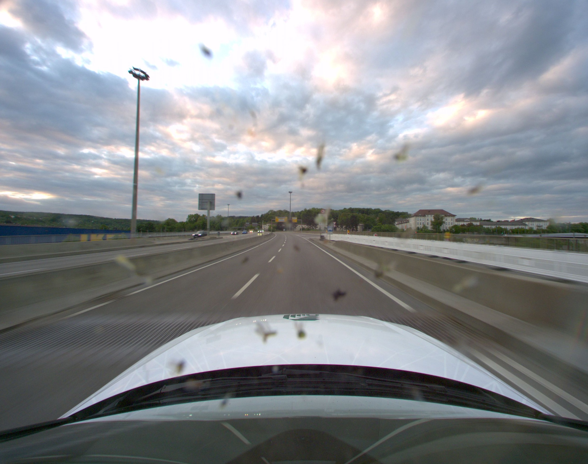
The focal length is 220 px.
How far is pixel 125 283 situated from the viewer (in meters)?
6.57

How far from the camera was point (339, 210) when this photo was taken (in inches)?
1194

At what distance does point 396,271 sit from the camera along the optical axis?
23.2ft

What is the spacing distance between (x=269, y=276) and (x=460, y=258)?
36.3 ft

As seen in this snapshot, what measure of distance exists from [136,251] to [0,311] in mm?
14322

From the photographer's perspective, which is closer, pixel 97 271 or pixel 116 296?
pixel 116 296

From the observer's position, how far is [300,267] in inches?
369

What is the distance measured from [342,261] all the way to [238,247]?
1231 centimetres

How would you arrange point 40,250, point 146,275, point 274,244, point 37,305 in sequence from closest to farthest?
point 37,305, point 146,275, point 40,250, point 274,244

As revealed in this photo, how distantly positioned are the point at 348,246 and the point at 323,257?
102 inches

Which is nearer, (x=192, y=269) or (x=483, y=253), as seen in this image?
(x=192, y=269)

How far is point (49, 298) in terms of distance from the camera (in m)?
4.90

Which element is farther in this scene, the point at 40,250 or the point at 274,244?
the point at 274,244

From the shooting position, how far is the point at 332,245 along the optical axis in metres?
20.6

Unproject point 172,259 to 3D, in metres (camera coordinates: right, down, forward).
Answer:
(-5.58, 1.26, 9.78)

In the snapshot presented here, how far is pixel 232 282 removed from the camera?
678cm

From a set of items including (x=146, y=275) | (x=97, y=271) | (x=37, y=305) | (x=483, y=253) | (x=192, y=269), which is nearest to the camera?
(x=37, y=305)

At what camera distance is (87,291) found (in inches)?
223

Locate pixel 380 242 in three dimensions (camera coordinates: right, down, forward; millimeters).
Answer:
(7763, 1105, 20678)

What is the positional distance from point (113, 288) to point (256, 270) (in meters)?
4.43

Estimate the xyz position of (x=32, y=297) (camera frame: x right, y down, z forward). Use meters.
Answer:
(-5.56, 1.38, 4.60)

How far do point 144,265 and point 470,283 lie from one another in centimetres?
967

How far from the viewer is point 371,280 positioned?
678 cm
